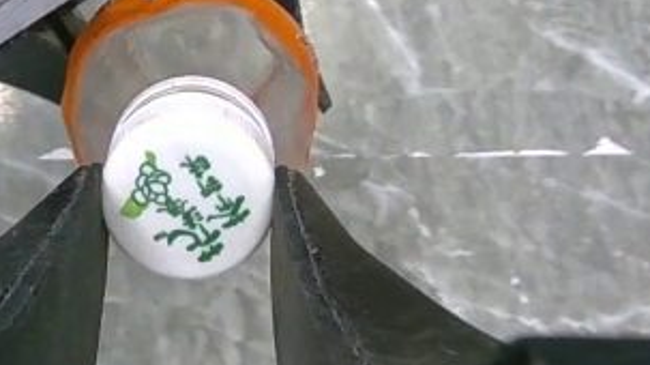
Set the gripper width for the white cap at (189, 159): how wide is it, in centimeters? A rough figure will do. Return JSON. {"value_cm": 3}
